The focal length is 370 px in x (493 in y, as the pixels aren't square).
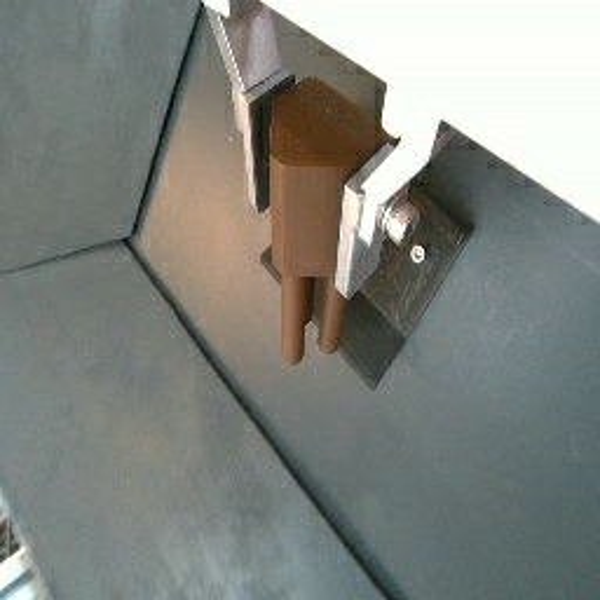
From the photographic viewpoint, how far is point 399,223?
0.104 metres

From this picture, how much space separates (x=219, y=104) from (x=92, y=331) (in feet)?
0.745

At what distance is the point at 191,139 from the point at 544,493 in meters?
0.374

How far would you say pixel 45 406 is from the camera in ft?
1.209

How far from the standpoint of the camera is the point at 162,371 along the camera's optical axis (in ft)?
1.243

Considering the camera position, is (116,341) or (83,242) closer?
(116,341)

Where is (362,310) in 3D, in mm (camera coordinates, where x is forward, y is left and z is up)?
(285, -54, -6)

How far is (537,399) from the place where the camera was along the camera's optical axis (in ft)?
0.803

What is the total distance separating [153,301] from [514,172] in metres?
0.350

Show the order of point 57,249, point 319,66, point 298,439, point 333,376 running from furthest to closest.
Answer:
point 57,249 → point 298,439 → point 333,376 → point 319,66

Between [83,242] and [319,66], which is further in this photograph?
[83,242]

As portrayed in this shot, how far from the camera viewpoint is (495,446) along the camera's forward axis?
261 millimetres

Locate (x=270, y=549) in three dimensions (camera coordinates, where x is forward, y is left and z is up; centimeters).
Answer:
(32.3, 2.0, -16.7)

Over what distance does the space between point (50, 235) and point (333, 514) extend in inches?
14.97

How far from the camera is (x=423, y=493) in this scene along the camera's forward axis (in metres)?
0.293

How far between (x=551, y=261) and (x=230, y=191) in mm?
262

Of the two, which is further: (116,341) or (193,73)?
(116,341)

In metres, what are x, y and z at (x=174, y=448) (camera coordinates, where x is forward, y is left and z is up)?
(0.353, 0.115, -0.108)

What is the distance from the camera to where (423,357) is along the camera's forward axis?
0.280 m

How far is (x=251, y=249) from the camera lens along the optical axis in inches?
13.67

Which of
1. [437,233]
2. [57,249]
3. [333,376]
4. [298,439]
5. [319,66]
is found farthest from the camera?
[57,249]

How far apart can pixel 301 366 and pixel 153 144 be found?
0.233 meters

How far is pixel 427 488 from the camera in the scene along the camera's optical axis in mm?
291
